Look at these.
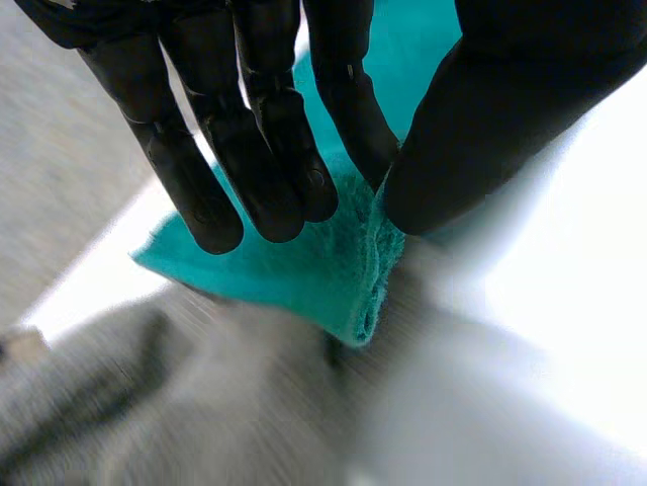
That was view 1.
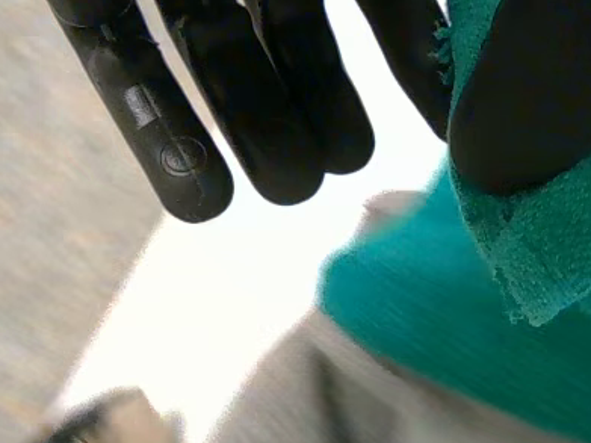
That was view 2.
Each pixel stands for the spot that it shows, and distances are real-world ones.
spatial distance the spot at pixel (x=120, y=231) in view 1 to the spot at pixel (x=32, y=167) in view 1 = 13.9 centimeters.
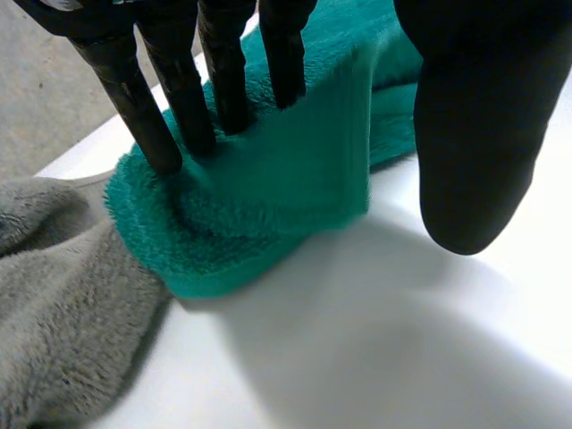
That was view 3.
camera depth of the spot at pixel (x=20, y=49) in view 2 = 54.6 centimeters.
